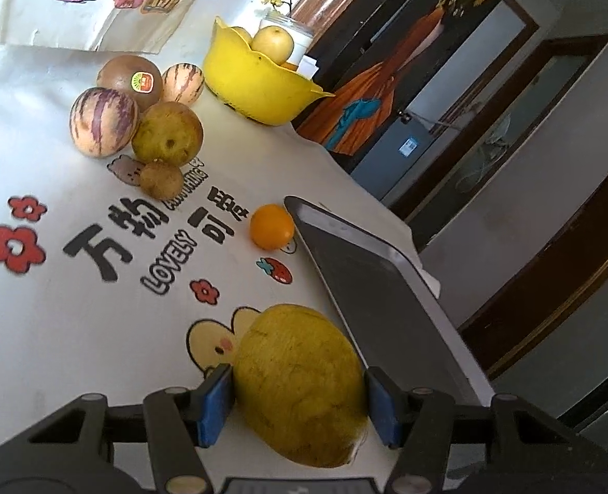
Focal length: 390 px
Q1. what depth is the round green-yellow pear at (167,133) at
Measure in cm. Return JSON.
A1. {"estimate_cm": 23.7}

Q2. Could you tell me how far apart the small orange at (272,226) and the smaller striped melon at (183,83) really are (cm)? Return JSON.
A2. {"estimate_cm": 21.2}

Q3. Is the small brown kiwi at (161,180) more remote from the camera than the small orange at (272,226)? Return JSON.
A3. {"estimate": false}

